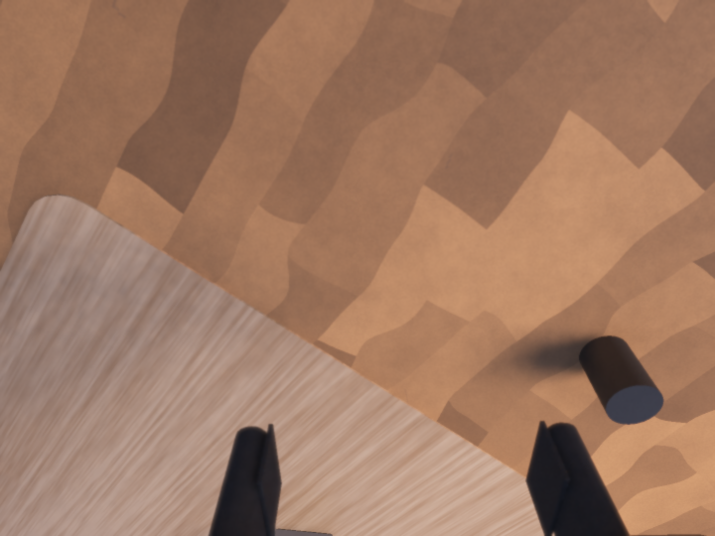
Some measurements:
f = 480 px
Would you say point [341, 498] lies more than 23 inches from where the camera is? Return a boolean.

false

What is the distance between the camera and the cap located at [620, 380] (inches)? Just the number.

6.6

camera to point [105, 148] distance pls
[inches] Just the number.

6.2

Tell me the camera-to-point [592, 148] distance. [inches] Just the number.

6.0

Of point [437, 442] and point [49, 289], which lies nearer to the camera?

point [49, 289]

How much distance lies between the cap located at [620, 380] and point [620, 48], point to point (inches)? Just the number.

4.2

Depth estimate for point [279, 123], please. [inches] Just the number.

6.0

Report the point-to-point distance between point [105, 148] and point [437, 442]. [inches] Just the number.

7.1

